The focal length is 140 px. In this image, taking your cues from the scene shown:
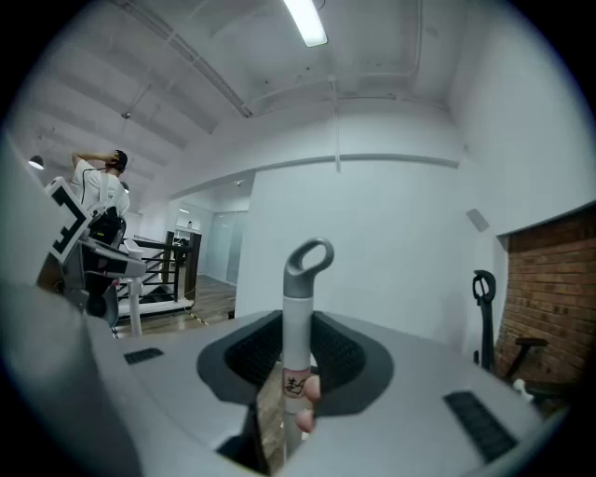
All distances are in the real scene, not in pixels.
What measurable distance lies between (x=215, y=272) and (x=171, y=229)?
183.9 centimetres

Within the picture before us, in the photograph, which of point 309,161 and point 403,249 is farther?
point 309,161

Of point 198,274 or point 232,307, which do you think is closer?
point 232,307

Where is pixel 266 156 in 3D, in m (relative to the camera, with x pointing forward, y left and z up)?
(1.556, 0.419, 1.054)

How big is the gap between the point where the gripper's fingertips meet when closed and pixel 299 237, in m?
1.217

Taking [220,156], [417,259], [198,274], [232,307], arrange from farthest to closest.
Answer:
[198,274], [232,307], [220,156], [417,259]

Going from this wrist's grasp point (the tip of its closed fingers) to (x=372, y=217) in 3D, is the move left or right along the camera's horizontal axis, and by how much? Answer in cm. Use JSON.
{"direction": "right", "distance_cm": 62.4}

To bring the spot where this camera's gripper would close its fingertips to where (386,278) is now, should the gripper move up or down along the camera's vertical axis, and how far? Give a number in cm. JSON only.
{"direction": "down", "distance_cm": 23.5}

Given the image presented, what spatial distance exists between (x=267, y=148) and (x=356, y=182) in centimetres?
119.1

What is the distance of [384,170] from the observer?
3.695 ft

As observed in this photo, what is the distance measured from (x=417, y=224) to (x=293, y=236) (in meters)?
1.111

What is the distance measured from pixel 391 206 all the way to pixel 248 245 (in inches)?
58.23

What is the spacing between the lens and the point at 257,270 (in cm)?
142.5

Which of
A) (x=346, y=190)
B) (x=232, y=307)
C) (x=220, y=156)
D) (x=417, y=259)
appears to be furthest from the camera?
(x=232, y=307)

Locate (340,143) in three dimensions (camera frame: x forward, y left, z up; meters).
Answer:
(1.265, -0.414, 1.040)

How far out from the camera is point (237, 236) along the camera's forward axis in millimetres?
3931

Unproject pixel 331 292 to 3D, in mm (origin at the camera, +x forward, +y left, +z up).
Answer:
(1153, -259, -426)

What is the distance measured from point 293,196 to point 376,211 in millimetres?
808

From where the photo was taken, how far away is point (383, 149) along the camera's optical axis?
1.107 meters

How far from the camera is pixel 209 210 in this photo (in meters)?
4.248

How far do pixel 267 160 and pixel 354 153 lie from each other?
99.1 cm

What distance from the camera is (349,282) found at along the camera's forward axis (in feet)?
3.647

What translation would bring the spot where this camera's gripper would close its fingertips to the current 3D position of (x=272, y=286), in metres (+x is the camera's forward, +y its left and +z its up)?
(1.239, 0.274, -0.385)

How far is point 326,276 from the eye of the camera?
1185 mm

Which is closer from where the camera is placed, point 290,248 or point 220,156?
point 290,248

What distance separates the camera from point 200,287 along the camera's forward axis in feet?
9.566

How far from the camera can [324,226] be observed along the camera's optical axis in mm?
1250
